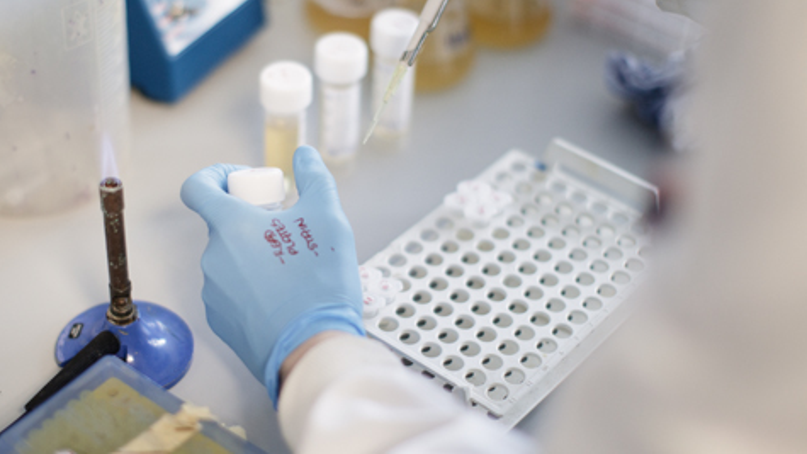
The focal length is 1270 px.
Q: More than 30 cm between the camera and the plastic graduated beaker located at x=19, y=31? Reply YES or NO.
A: YES
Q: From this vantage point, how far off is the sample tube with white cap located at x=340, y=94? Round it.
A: approx. 80 cm
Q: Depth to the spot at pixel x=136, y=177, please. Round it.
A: approx. 81 cm
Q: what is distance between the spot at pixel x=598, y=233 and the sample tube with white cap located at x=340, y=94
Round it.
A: approx. 18 cm
